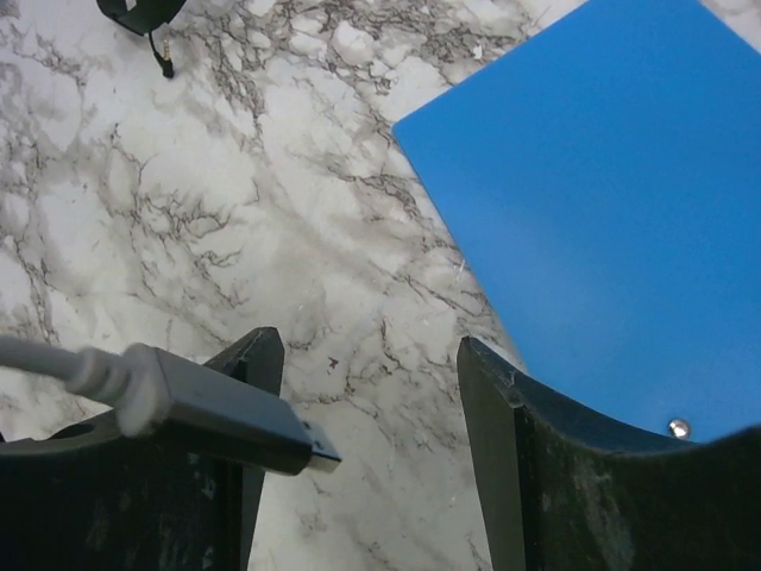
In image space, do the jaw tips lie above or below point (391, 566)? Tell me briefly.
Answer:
The jaw tips appear above point (391, 566) in the picture.
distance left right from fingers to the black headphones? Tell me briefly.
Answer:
From here, 0.162 m left.
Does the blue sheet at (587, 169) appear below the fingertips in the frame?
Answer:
No.
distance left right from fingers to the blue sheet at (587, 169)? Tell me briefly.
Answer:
From here, 0.104 m right.
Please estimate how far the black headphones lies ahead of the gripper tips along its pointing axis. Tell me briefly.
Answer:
That'd be 0.285 m.
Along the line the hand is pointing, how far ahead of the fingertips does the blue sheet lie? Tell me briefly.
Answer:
0.106 m or so.
